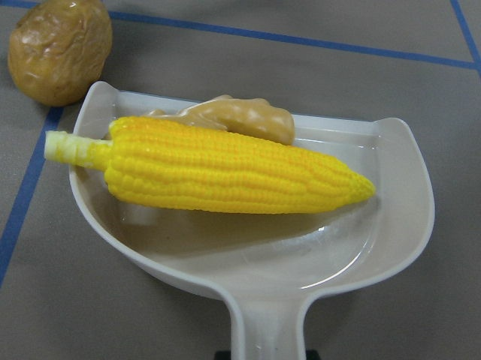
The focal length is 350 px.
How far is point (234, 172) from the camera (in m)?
0.194
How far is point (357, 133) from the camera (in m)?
0.292
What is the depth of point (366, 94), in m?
0.324
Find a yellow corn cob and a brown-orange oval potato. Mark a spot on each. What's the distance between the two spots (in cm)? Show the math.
Yellow corn cob: pixel (158, 163), depth ≈ 18.2 cm
Brown-orange oval potato: pixel (61, 41), depth ≈ 24.8 cm
Difference across the image ≈ 12.4 cm
Depth difference = 24.8 − 18.2 = 6.6 cm
Distance = √(difference across the image² + depth difference²) = √(12.4² + 6.6²) = 14.0 cm
